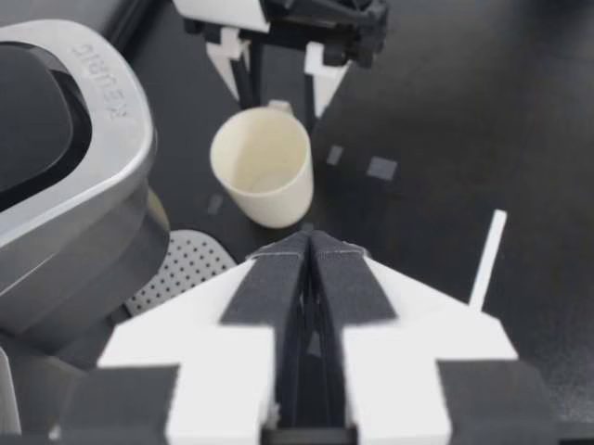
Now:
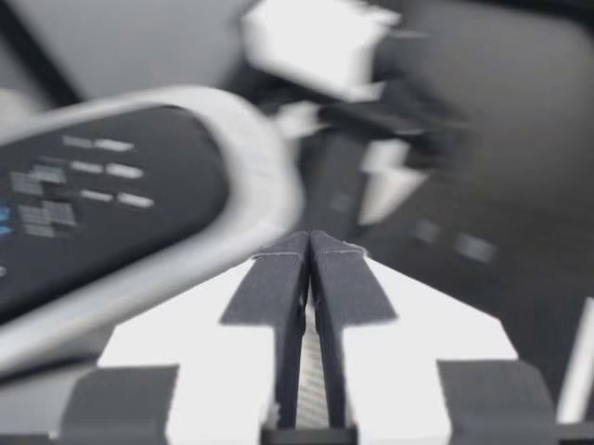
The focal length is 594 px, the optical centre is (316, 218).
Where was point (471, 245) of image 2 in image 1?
[374, 164]
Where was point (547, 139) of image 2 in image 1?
[444, 50]
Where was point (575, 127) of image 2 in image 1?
[472, 35]
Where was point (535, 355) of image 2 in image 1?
[440, 266]
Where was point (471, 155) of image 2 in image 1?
[370, 72]
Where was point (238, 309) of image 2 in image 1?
on the gripper
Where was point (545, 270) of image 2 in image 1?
[447, 182]
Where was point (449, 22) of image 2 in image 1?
out of view
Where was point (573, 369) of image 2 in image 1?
[476, 275]
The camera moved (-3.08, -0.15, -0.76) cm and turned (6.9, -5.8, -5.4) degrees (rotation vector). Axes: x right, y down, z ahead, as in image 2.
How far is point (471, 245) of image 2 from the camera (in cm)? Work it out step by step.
In image 1: (374, 164)
Lens distortion: small
With the camera's turn undone = (374, 164) rotated by (-6.9, 5.8, 5.4) degrees = (437, 244)
Parallax in x = 437 - 471 = -34 px
Pixels from centre = 437 - 316 = 121 px
Depth = (focal length * move right - pixels from centre * move ahead) / parallax = (594 * (-3.08) - 121 * (-0.76)) / (-34) = (-1829.52 - (-91.96)) / (-34) = -1737.56 / (-34) = 51.1 cm
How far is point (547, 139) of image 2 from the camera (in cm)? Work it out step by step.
In image 1: (444, 50)
Lens distortion: small
With the camera's turn undone = (444, 50) rotated by (-6.9, 5.8, 5.4) degrees = (517, 137)
Parallax in x = 517 - 547 = -30 px
Pixels from centre = 517 - 316 = 201 px
Depth = (focal length * move right - pixels from centre * move ahead) / parallax = (594 * (-3.08) - 201 * (-0.76)) / (-30) = (-1829.52 - (-152.76)) / (-30) = -1676.76 / (-30) = 55.9 cm
